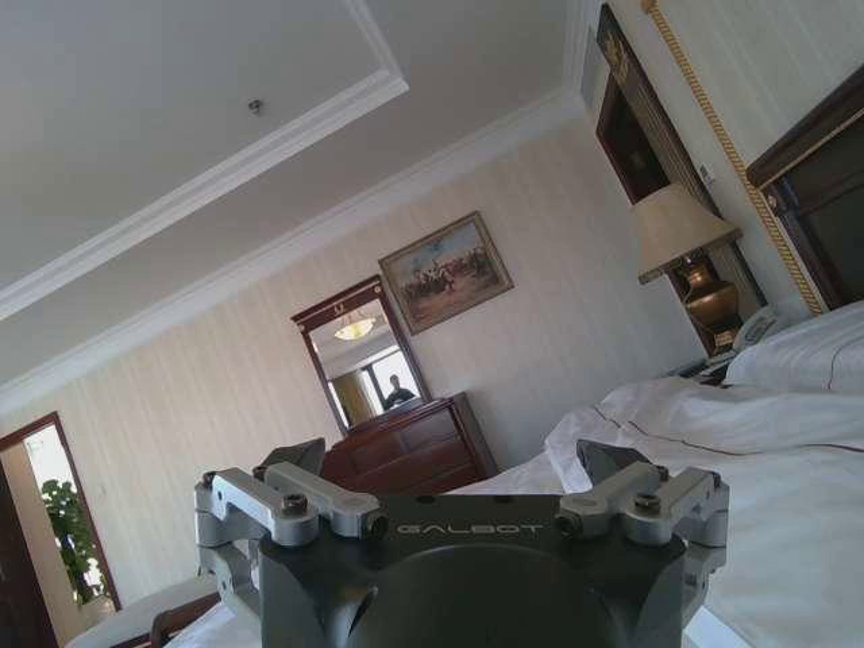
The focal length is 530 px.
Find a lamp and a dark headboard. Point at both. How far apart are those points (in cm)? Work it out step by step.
Lamp: at (677, 228), depth ~ 211.8 cm
Dark headboard: at (807, 174), depth ~ 150.2 cm
Offset across the image ~ 9.4 cm
Depth offset = 211.8 - 150.2 = 61.6 cm
Distance = sqrt(offset across the image**2 + depth offset**2) = sqrt(9.4**2 + 61.6**2) = 62.3 cm
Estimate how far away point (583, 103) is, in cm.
353.9
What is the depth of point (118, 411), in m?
4.284
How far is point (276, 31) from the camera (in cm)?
225.8
